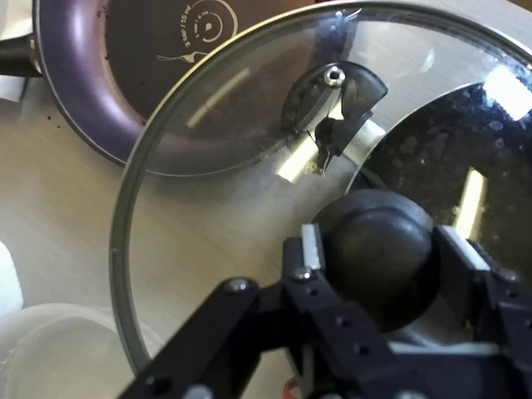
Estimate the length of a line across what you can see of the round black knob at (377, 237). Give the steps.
Physical size ~ 5.6 cm
Edge pixels: (366, 188), (399, 328)
Size in pixels = sqrt((399 - 366)**2 + (328 - 188)**2) = 144 px
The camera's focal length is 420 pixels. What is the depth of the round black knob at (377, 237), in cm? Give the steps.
Depth = focal length * physical size / size in pixels = 420 * 5.6 / 144 = 16.3 cm
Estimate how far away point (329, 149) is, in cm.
23.9
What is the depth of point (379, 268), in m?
0.151
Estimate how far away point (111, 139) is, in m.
0.410
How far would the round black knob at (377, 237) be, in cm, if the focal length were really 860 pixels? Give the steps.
Depth = focal length * physical size / size in pixels = 860 * 5.6 / 144 = 33.4 cm
